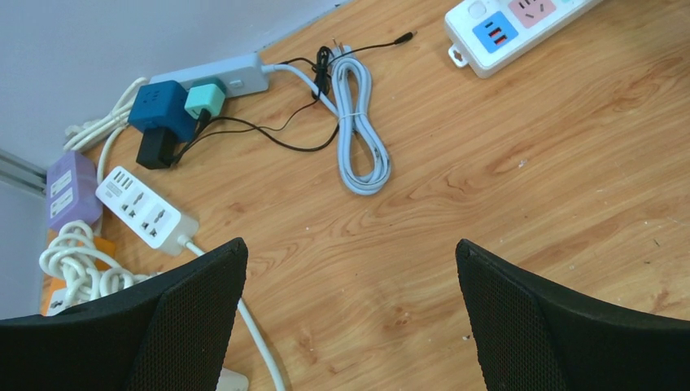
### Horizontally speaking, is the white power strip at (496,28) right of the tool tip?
Yes

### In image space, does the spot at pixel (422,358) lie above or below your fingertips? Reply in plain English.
In the photo, the spot at pixel (422,358) is below the fingertips.

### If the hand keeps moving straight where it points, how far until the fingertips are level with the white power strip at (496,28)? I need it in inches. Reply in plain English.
Projected onto the approach axis, the distance from the fingertips to the white power strip at (496,28) comes to 11.9 in.

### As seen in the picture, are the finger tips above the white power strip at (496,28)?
No.

